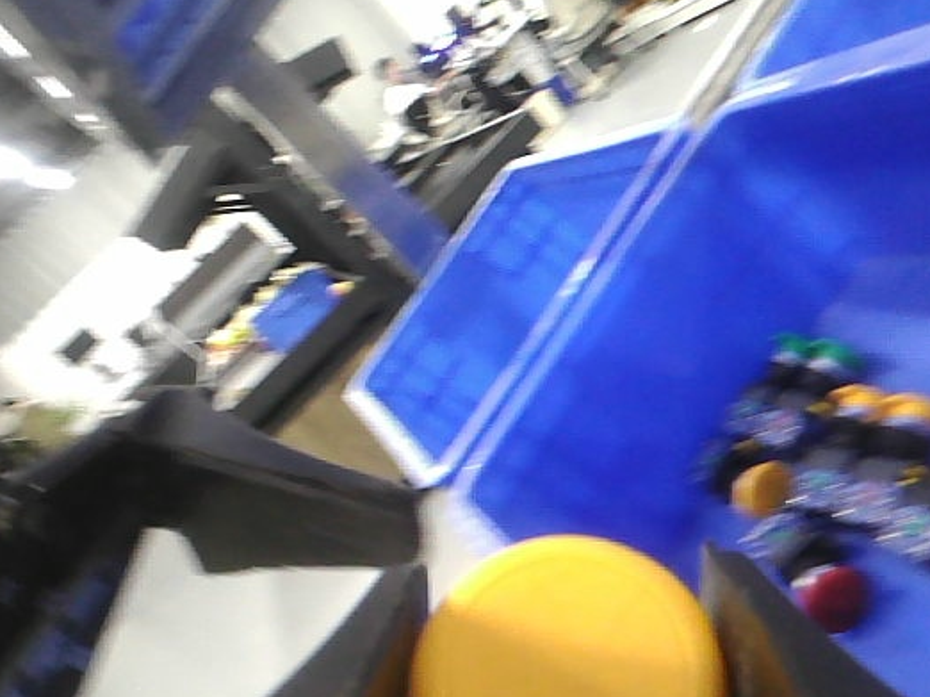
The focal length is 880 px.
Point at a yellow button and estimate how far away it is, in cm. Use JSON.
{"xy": [567, 671], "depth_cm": 10.1}
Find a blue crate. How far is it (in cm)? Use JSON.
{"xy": [508, 275], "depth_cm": 101.3}
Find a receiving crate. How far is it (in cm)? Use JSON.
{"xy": [907, 195], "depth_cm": 52.7}
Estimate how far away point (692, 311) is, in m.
0.59
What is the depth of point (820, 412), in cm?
54.3
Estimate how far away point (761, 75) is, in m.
0.58
